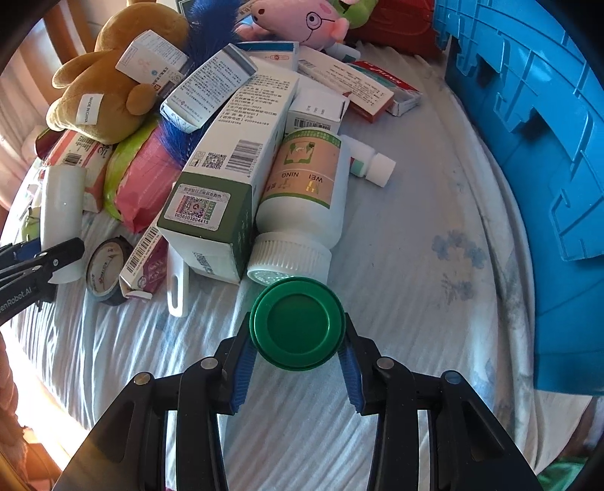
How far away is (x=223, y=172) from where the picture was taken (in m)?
0.10

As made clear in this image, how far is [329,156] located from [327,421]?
6.37 inches

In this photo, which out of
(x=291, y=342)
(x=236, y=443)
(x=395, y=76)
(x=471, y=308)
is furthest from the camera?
(x=395, y=76)

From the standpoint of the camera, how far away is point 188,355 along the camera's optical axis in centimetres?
13.4

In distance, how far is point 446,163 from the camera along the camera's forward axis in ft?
0.59

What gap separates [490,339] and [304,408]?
14.1 cm

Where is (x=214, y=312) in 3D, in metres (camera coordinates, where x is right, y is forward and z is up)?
(-0.055, 0.144, -0.036)

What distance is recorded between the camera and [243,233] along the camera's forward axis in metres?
0.10

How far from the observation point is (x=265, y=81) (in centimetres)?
12.5

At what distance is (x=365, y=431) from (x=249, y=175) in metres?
0.16

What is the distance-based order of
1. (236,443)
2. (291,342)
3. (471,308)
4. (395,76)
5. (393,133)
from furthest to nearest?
(395,76)
(393,133)
(471,308)
(236,443)
(291,342)

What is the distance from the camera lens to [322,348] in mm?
89

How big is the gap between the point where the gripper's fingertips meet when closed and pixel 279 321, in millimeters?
38

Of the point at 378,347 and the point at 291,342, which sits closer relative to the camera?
the point at 291,342

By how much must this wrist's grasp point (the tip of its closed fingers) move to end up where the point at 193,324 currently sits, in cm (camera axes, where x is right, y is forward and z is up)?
(-7.1, 1.2, -0.8)

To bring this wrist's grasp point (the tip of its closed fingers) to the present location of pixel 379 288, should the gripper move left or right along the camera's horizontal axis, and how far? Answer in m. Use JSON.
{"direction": "right", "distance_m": 0.053}

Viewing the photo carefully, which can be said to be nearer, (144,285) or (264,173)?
(264,173)

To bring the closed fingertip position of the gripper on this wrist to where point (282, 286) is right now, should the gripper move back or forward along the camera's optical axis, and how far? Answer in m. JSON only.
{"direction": "back", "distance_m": 0.034}

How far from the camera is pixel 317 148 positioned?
127 mm

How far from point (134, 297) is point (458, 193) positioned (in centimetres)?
27.4

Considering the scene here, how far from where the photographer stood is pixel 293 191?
11.9 cm

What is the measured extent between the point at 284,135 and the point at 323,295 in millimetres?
112

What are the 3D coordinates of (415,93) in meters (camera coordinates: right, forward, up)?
(0.152, 0.215, 0.212)

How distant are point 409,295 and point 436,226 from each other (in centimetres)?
6.4

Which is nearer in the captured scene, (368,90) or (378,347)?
(378,347)

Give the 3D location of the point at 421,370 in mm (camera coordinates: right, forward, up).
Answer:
(83, 126, -75)

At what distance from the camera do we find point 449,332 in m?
0.13
